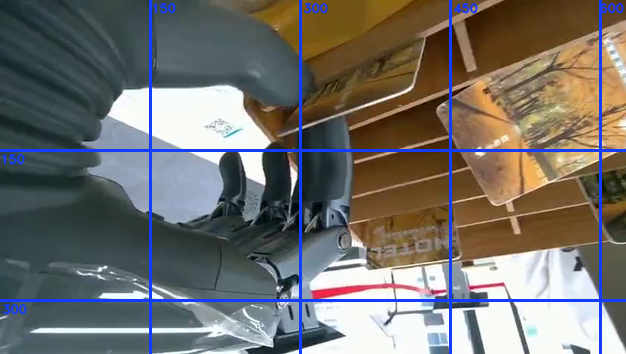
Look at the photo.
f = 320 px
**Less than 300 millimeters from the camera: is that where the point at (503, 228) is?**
yes

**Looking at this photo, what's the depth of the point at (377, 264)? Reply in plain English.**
The point at (377, 264) has a depth from the camera of 194 millimeters.

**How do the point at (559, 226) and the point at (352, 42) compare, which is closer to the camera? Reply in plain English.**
Depth-wise, of the point at (559, 226) and the point at (352, 42), the nearer is the point at (352, 42).

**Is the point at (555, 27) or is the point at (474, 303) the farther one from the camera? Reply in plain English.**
Between the point at (555, 27) and the point at (474, 303), the more distant from the lens is the point at (474, 303).

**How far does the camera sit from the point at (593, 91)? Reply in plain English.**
In this image, the depth of the point at (593, 91) is roughly 122 millimeters.

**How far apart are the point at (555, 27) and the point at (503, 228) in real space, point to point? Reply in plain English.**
The point at (555, 27) and the point at (503, 228) sit about 136 millimeters from each other.

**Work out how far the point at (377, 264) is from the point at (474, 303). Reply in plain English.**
Between the point at (377, 264) and the point at (474, 303), the distance is 3357 millimeters.

